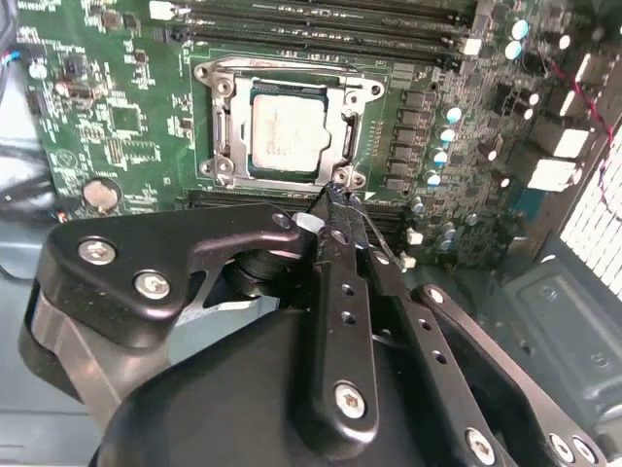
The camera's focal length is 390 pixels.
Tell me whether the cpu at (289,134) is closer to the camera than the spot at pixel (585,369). no
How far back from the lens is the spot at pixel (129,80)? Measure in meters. The spot at pixel (129,80) sits about 0.207 m away.
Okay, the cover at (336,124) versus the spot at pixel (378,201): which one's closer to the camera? The cover at (336,124) sits closer.
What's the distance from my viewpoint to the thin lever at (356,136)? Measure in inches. Roughly 8.6 in.
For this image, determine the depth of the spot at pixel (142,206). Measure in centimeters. 25.0 cm from the camera.
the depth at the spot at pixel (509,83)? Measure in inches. Depth: 8.3 in.
